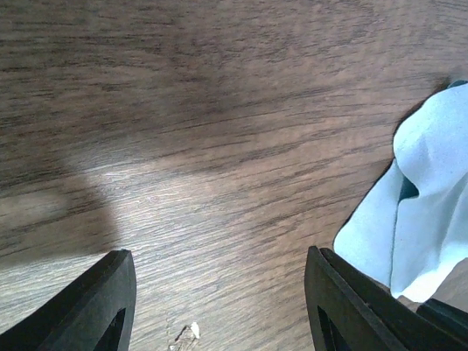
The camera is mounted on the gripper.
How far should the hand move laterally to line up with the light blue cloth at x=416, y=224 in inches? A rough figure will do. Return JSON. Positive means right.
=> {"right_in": 4}
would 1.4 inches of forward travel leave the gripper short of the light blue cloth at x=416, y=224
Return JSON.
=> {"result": true}
